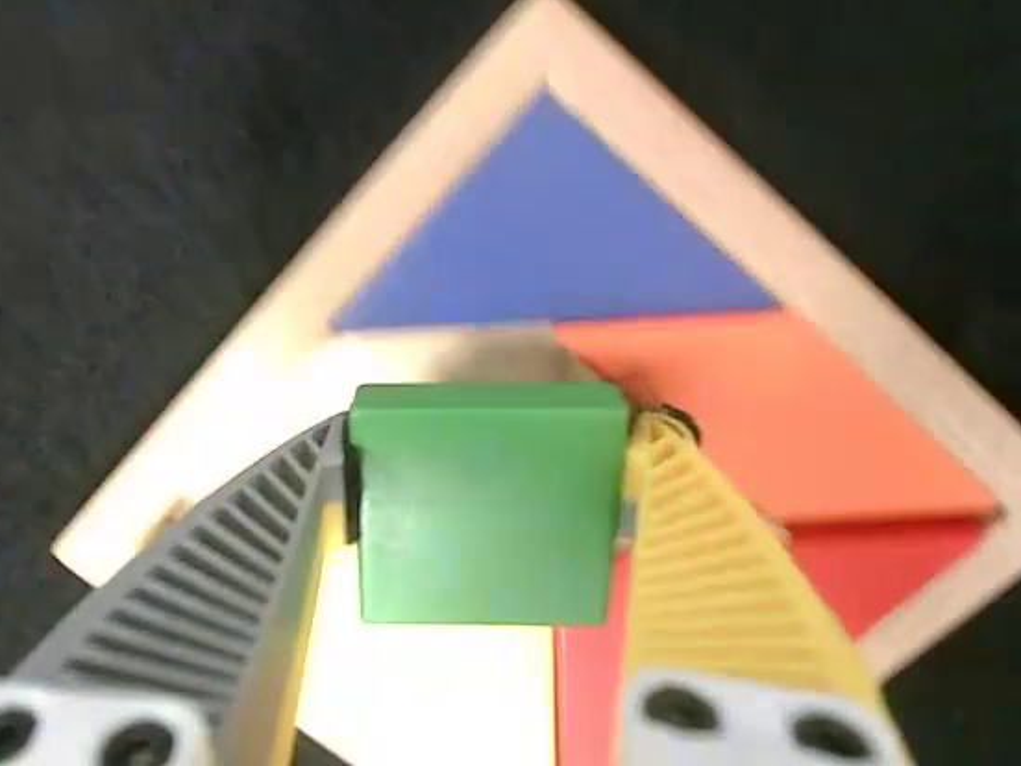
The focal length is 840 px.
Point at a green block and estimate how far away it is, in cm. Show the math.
Location: (491, 480)
Edge pixels: (361, 504), (620, 504)
Size in the image = 620 − 361 = 259 px
True size ≈ 3.5 cm
Distance = focal length × true size / size in the image = 840 × 3.5 / 259 = 11.4 cm
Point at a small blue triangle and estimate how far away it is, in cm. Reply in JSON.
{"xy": [552, 234], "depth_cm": 12.1}
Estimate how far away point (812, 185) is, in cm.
11.8
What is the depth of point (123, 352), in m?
0.131
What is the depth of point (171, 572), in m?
0.092
